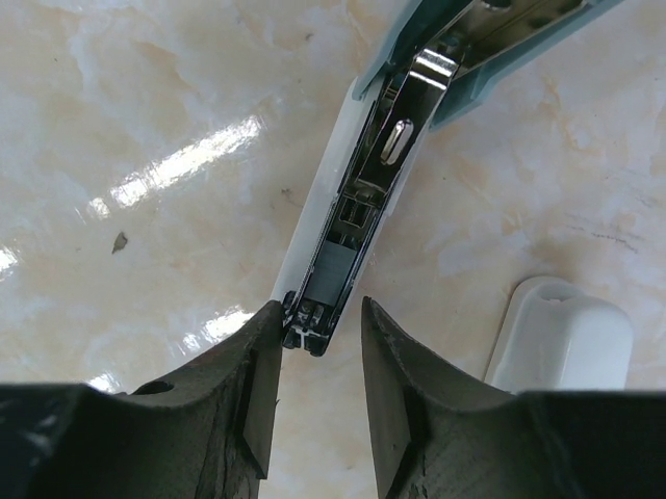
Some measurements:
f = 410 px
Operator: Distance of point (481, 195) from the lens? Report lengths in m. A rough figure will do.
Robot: 0.16 m
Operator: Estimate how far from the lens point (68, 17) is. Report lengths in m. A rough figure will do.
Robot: 0.13 m
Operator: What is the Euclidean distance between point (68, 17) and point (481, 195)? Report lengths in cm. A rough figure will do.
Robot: 16 cm
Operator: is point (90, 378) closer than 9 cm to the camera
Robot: No
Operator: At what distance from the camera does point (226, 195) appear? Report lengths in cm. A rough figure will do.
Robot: 15 cm
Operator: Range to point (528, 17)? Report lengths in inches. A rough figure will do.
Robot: 3 in
